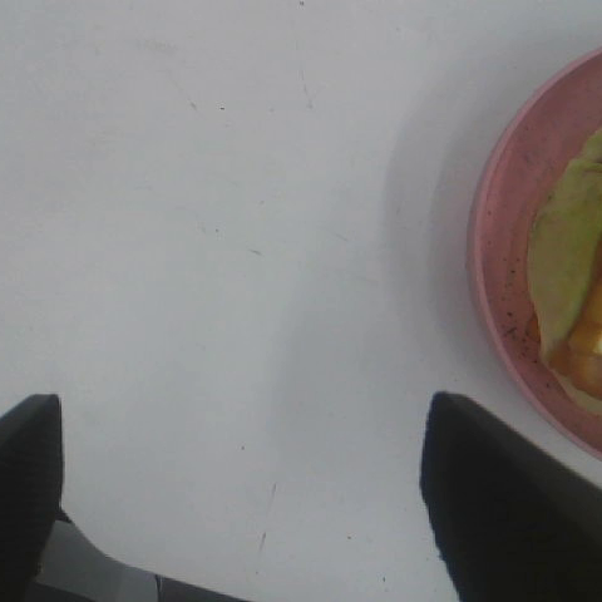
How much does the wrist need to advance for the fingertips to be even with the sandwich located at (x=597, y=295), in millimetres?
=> Around 147 millimetres to go.
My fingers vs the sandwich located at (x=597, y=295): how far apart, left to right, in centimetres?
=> For the sandwich located at (x=597, y=295): 15.5 centimetres to the right.
